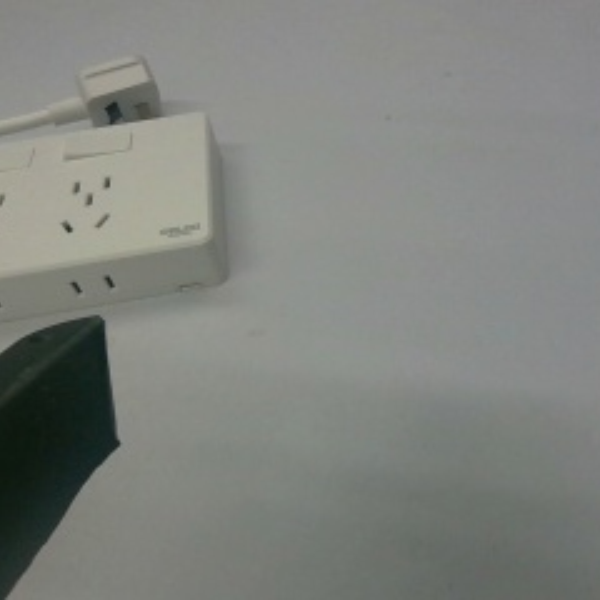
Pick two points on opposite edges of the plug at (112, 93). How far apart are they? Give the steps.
True size ≈ 3.5 cm
Edge pixels: (83, 101), (155, 83)
Apparent size = √((155 - 83)² + (101 - 83)²) = 74 px
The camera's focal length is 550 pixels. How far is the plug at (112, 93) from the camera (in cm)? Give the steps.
Depth = focal length × true size / apparent size = 550 × 3.5 / 74 = 26.0 cm
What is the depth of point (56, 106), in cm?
26.5
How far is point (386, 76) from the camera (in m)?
0.309
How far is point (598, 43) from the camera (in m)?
0.317
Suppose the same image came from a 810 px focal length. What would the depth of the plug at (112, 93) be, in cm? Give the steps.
Depth = focal length × true size / apparent size = 810 × 3.5 / 74 = 38.3 cm
